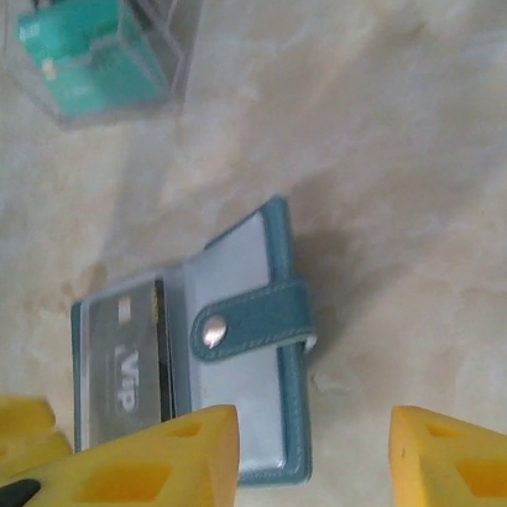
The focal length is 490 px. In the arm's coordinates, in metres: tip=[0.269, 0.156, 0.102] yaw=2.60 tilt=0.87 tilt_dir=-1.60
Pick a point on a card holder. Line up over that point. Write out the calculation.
Card holder: at (217, 330)
Spot straight below the gripper: (445, 409)
Error right in the image ≈ -0.059 m
Error up in the image ≈ 0.026 m
Image right, in the arm's axes = (cos(yaw), sin(yaw)) = (cos(2.60), sin(2.60)) = (-0.857, 0.516)
Image up, in the arm's axes = (-sin(yaw), cos(yaw)) = (-0.516, -0.857)
Move = error right × image right + error up × image up = -0.059 × (-0.857, 0.516) + 0.026 × (-0.516, -0.857) = (0.037, -0.053) m
New position = tip + move = (0.269, 0.156) + (0.037, -0.053) = (0.306, 0.103) m
Length of the move = √(0.037² + (-0.053)²) = 0.065 m
Lined up to begin with (within 0.02 m)? 0.065 ≥ 0.02, so no
